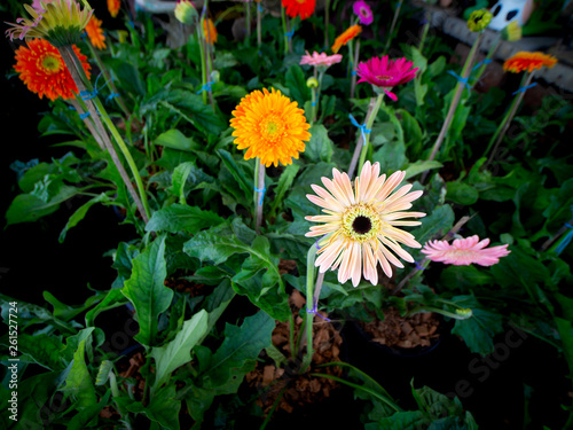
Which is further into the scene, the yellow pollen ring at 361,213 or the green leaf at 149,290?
the green leaf
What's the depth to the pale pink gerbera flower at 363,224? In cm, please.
roughly 30.2 centimeters
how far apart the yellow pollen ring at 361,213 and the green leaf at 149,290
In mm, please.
roughly 248 millimeters
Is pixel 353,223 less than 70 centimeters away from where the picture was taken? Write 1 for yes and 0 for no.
1
